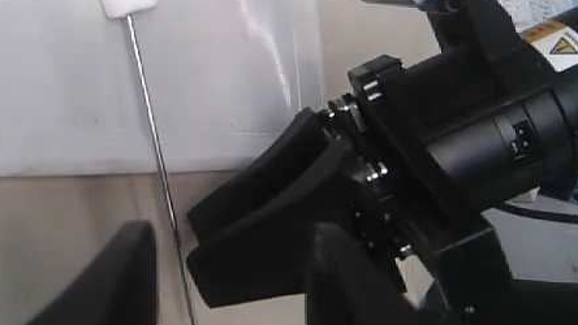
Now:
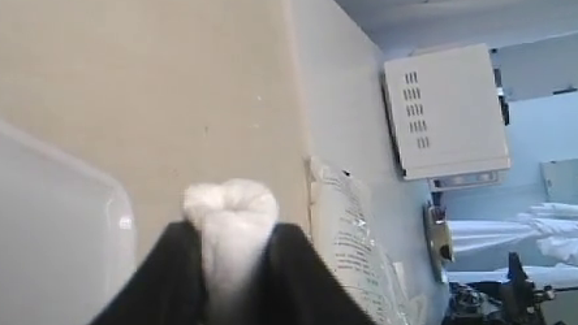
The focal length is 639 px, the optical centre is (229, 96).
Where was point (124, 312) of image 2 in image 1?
on the gripper
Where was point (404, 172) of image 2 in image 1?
out of view
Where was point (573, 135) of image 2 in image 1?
out of view
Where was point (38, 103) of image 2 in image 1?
out of view
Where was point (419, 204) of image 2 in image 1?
out of view
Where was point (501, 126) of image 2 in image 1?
out of view
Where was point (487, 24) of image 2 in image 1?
out of view
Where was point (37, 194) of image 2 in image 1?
out of view
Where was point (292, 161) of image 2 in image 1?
out of view
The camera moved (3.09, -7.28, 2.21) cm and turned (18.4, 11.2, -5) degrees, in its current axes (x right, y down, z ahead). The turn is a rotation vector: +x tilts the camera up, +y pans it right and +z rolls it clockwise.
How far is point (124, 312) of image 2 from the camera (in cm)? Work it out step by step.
Same point in image 1: it moves with the camera, so can't triangulate
Depth ~ 8.4 cm
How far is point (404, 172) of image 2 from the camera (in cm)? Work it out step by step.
Same point in image 1: out of view, so can't triangulate
Depth ~ 153.6 cm
